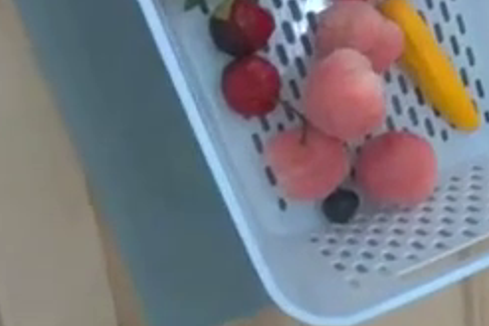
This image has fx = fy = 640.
Tell me how wide the small red fruit near (x=252, y=78) is. Answer in centimetres. Approximately 2 centimeters
Check whether the width of the pink toy fruit near (x=396, y=164) is under 7.6 centimeters. Yes
how far the pink toy fruit near (x=396, y=164) from the small dark berry near (x=339, y=206)
Answer in centimetres. Approximately 3 centimeters
